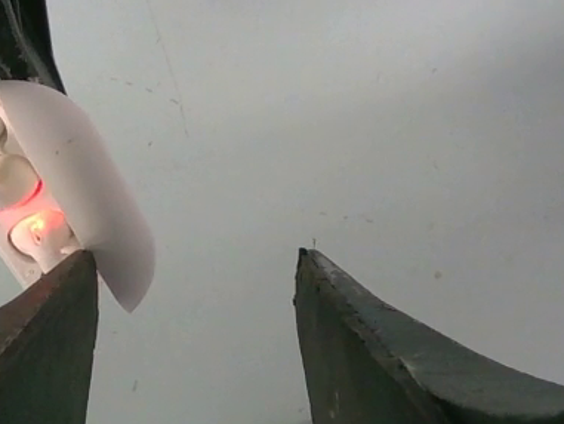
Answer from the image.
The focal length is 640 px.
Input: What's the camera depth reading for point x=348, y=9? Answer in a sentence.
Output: The depth is 469 millimetres.
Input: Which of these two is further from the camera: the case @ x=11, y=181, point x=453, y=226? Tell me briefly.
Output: Farther: point x=453, y=226
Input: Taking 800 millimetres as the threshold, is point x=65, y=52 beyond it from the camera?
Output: nope
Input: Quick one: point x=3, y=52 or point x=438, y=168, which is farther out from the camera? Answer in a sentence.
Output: I'd go with point x=438, y=168.
